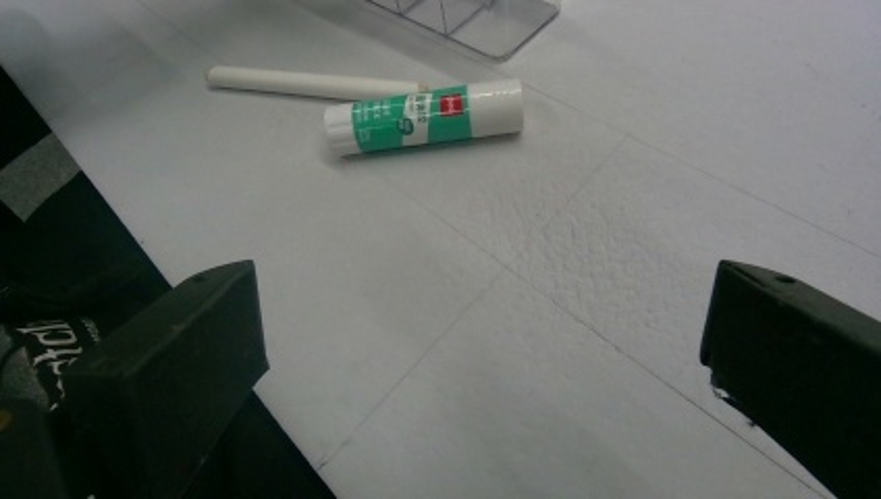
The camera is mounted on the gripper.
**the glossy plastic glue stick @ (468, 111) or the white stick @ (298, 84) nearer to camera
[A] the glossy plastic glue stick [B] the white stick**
[A]

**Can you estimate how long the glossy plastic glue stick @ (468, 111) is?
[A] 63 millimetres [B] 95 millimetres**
[B]

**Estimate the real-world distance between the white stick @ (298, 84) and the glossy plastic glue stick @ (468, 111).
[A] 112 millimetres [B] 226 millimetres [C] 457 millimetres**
[A]

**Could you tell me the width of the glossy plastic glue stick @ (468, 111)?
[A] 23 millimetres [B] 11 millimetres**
[A]

